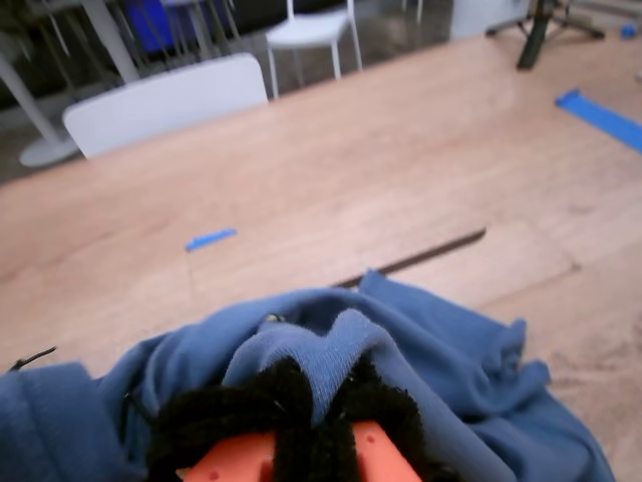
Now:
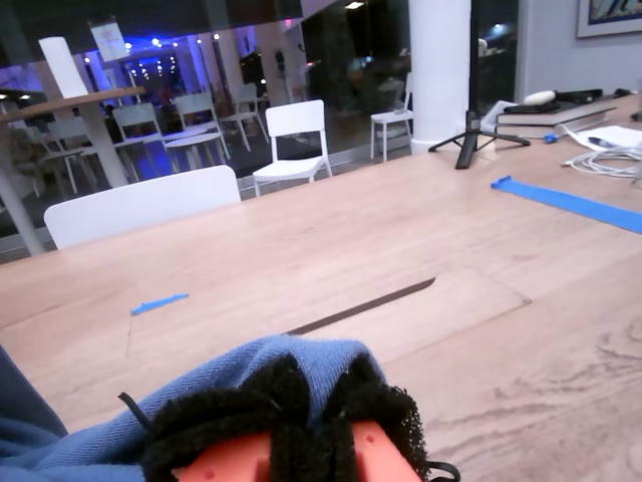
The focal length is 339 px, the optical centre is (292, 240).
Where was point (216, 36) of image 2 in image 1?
out of view
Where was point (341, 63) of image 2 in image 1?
out of view
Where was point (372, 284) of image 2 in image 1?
[421, 233]
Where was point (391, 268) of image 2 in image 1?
[441, 213]
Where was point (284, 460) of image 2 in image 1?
on the gripper
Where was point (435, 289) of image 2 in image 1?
[485, 245]
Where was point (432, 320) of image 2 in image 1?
[481, 282]
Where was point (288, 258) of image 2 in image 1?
[331, 192]
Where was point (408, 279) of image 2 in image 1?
[458, 229]
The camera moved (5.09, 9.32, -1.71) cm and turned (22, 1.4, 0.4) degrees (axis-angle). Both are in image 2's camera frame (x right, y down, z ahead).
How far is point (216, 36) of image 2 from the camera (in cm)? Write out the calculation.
Match in image 1: out of view, so can't triangulate
Depth by eye ≈ 305.6 cm
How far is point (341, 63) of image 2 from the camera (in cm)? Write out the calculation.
Match in image 1: out of view, so can't triangulate
Depth by eye ≈ 349.7 cm
